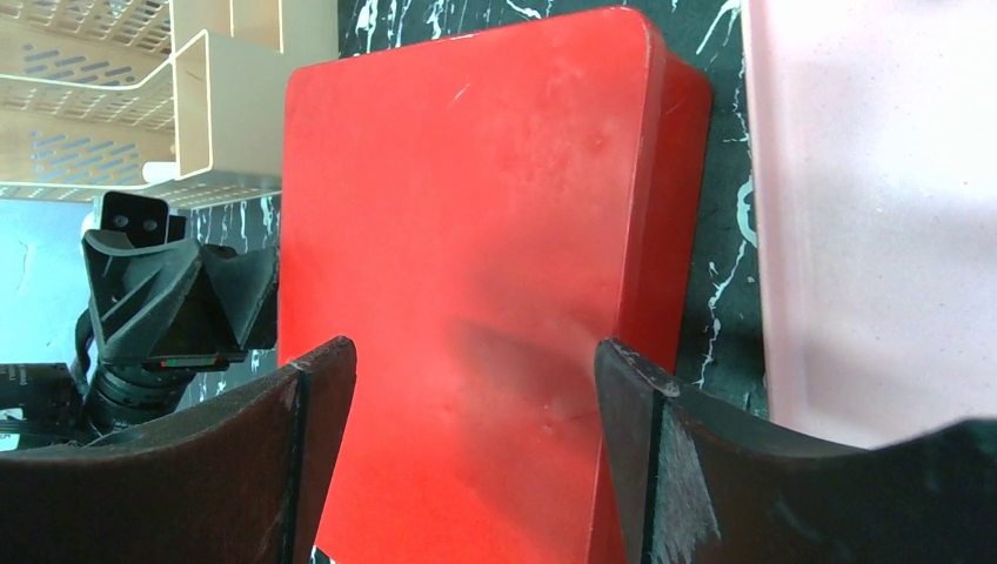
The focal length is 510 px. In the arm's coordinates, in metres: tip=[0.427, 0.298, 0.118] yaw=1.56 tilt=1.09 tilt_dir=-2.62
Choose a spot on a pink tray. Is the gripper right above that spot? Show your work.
Pink tray: pixel (874, 82)
Where the gripper would land: (541, 338)
Offset right in the image ≈ 0.086 m
Offset up in the image ≈ 0.081 m
Image right, in the arm's axes = (cos(yaw), sin(yaw)) = (cos(1.56), sin(1.56)) = (0.011, 1.000)
Image up, in the arm's axes = (-sin(yaw), cos(yaw)) = (-1.000, 0.011)
Move = offset right * image right + offset up * image up = 0.086 * (0.011, 1.000) + 0.081 * (-1.000, 0.011) = (-0.080, 0.087) m
New position = tip + move = (0.427, 0.298) + (-0.080, 0.087) = (0.347, 0.385) m
Distance to move = sqrt((-0.080)^2 + 0.087^2) = 0.118 m
Lined up (within 0.02 m)? 0.118 >= 0.02, so no
